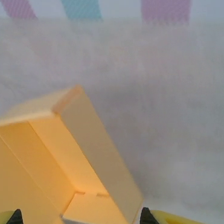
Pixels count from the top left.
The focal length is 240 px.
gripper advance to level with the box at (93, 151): 11.1 cm
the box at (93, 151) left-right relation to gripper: Right
